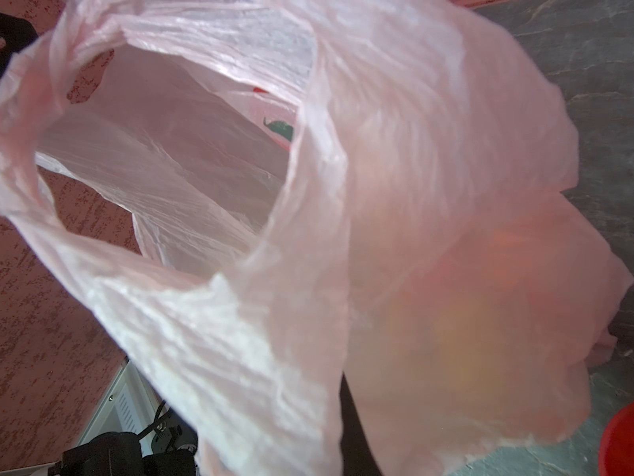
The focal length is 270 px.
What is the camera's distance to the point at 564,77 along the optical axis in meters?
0.29

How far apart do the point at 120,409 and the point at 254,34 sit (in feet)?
2.15

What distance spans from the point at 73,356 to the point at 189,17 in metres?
0.64

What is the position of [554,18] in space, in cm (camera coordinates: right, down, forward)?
(30.5, -26.3, 32.7)

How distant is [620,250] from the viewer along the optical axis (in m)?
0.22

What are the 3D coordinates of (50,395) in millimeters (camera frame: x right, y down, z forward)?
(-480, 266, 503)

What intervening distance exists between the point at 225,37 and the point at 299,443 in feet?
0.38

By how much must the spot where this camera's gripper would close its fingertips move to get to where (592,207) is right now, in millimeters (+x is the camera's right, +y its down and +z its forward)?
(254, -75, 144)

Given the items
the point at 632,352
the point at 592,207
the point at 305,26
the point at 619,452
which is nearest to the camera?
the point at 305,26

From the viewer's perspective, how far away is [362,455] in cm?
6.0

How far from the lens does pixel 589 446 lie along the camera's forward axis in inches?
7.57

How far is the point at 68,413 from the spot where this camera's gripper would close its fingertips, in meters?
0.70

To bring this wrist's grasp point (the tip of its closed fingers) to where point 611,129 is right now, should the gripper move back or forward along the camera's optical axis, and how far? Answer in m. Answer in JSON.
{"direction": "forward", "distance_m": 0.157}

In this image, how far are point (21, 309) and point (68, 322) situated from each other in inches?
2.60

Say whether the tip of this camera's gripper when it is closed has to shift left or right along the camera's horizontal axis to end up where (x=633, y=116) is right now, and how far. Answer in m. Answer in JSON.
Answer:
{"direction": "right", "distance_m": 0.305}

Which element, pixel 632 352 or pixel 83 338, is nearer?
pixel 632 352

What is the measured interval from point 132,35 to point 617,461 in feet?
1.04

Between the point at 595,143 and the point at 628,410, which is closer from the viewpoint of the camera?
the point at 628,410

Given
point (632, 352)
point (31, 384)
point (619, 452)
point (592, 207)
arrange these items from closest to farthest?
point (619, 452) < point (632, 352) < point (592, 207) < point (31, 384)

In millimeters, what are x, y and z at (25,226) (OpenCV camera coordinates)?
(-76, -3, 72)

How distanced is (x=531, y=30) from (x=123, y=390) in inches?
34.08

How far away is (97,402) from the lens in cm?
56.0

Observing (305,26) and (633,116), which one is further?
(633,116)

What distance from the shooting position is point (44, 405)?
50.1 cm

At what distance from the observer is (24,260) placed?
1.405 feet

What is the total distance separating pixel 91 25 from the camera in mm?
96

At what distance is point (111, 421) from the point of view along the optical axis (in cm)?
51.4
